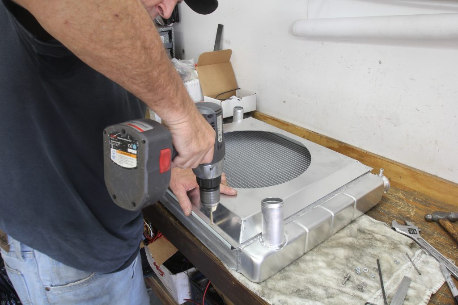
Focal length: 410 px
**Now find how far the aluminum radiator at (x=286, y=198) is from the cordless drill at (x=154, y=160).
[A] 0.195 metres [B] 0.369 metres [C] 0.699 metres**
B

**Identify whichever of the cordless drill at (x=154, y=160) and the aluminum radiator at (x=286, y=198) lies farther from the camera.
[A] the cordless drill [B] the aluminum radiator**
B

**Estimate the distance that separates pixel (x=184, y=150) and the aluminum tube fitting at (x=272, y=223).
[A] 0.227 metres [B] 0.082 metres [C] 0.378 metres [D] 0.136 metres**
A

